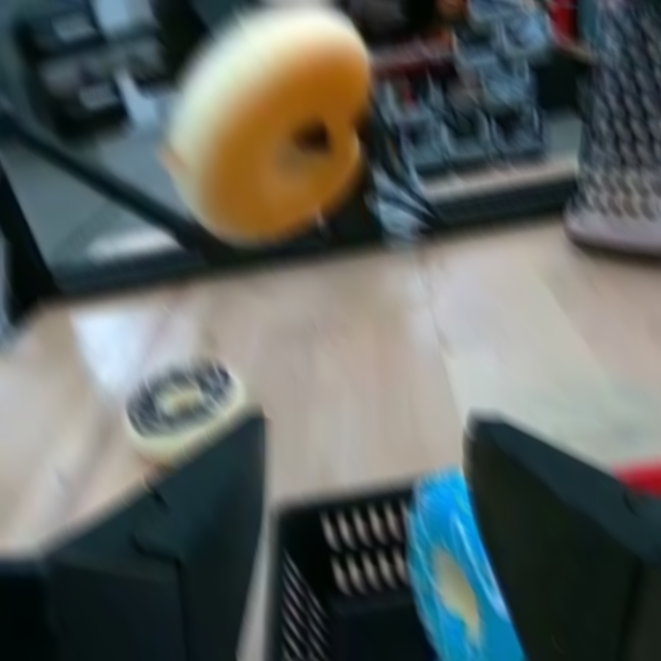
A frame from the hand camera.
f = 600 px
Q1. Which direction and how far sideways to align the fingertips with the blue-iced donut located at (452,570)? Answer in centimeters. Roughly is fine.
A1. right 4 centimetres

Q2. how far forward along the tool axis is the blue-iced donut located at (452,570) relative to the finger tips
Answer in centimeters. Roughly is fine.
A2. 7 centimetres

